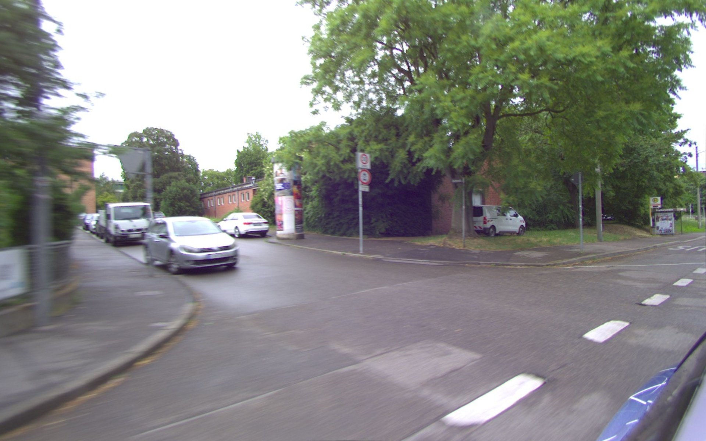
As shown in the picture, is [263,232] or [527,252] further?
[263,232]

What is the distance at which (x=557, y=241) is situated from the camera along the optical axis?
18984 mm

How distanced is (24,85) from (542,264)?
13.1m

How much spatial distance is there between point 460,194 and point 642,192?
92.4 ft

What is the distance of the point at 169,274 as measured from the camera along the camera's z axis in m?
8.95

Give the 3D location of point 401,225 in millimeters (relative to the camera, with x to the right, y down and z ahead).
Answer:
(3046, 503, 20920)

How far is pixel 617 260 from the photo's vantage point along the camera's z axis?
40.7ft

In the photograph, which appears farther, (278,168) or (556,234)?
(556,234)

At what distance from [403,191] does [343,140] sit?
595 centimetres

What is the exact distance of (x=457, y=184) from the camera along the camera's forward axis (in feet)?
51.0

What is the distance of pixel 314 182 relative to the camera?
21.7 metres

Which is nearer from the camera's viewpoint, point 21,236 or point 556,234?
point 21,236

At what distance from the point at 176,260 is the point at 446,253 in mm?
8822

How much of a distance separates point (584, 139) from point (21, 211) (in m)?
17.6

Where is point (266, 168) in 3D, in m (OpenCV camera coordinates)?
(-5.77, -3.23, 25.69)

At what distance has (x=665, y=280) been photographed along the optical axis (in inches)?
338

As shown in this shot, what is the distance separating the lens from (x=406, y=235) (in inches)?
816

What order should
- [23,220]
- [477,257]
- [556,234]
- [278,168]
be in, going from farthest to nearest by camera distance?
[556,234]
[278,168]
[477,257]
[23,220]

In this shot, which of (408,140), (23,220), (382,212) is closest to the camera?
(23,220)

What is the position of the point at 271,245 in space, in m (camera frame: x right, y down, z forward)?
(-3.39, 1.25, 16.24)

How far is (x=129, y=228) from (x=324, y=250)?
10666mm

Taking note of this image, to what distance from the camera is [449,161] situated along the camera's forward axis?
13535mm

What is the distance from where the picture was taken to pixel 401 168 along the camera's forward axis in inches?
643
